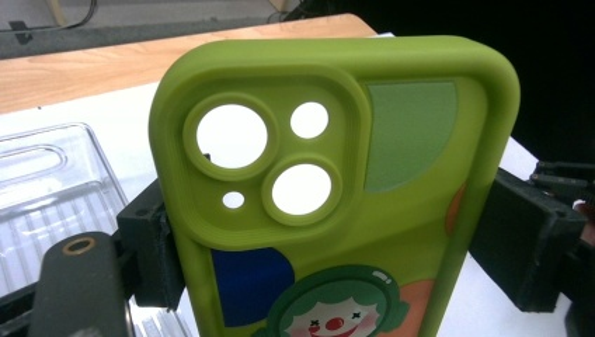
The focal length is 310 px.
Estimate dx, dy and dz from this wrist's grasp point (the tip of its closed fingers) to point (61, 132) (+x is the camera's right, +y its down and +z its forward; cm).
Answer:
(-23.8, -3.7, 18.0)

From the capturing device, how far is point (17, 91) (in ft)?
1.06

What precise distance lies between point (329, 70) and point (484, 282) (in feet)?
1.25

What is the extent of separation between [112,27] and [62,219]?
1482 millimetres

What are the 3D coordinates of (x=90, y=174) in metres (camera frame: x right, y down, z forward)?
(-0.190, 0.006, 0.277)

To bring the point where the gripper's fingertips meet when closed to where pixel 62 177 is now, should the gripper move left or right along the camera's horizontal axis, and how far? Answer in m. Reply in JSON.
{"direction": "left", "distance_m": 0.217}

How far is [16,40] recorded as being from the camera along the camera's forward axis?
1.20 meters

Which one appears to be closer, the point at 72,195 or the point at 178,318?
the point at 178,318

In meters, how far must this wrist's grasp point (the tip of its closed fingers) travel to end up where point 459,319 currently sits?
0.29

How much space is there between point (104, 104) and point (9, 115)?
78 millimetres

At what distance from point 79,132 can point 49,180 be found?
0.190 feet

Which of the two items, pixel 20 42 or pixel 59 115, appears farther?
pixel 20 42

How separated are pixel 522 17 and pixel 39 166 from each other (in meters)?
1.01

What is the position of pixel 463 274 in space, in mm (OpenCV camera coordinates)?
(186, 118, 338)

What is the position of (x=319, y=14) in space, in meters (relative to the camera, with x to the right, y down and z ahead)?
(0.111, -0.792, 1.561)

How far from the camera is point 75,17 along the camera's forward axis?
134.6 cm

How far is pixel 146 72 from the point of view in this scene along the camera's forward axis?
0.40 metres

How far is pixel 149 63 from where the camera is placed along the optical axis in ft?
1.33

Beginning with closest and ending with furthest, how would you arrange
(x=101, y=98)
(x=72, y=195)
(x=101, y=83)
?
1. (x=72, y=195)
2. (x=101, y=98)
3. (x=101, y=83)

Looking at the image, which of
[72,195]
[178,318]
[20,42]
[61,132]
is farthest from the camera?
[20,42]

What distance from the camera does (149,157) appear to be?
0.30 m

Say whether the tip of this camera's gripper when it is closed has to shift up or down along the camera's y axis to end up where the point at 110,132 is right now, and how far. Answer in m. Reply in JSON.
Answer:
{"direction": "up", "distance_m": 0.039}

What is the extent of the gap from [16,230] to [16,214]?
0.049 feet

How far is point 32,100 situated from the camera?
32.2cm

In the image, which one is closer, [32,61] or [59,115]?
[59,115]

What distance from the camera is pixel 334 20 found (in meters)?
0.63

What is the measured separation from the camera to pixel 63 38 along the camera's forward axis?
4.164ft
